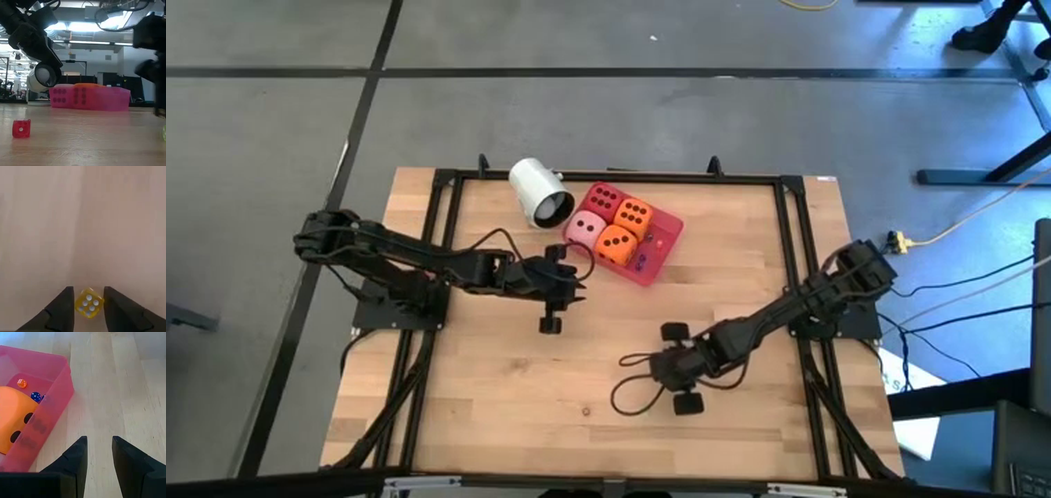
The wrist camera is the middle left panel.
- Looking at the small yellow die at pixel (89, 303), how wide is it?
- The small yellow die at pixel (89, 303) measures 1.5cm across.
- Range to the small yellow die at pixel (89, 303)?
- The small yellow die at pixel (89, 303) is at a depth of 11.0cm.
